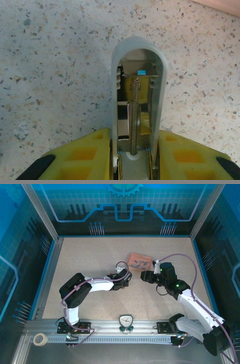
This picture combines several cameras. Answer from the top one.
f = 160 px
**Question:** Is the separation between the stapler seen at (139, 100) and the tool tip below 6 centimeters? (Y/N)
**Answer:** Y

